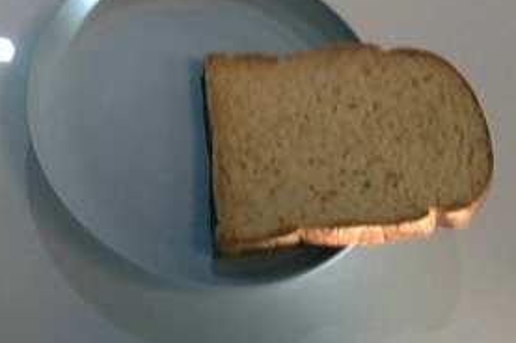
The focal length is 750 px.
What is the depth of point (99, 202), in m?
0.377
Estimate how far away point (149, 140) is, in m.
0.397
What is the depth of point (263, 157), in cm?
37.9
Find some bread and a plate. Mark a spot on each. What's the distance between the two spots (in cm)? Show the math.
Bread: at (345, 144), depth ≈ 37.9 cm
Plate: at (112, 109), depth ≈ 40.0 cm
Gap across the image ≈ 12.2 cm
Depth gap = 40.0 − 37.9 = 2.1 cm
Total distance = √(gap across the image² + depth gap²) = √(12.2² + 2.1²) = 12.4 cm
